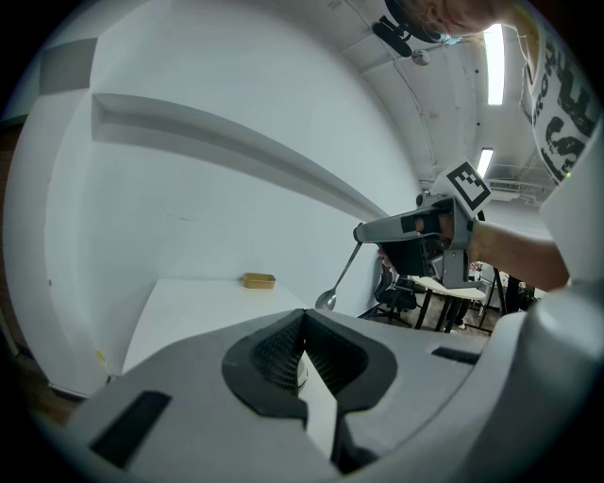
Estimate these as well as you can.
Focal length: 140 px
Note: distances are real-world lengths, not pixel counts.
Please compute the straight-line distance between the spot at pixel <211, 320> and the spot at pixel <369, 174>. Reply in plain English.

About 1531 mm apart.

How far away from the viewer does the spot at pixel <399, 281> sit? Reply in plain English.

The spot at pixel <399, 281> sits about 1918 mm away.

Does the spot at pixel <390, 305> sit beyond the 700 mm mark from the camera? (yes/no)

yes

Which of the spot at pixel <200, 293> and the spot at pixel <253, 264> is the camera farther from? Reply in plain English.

I'd go with the spot at pixel <253, 264>.

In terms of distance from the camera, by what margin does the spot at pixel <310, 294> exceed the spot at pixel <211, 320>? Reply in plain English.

It's 741 mm farther away.

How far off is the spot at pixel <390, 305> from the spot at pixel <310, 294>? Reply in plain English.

I get 1286 mm.

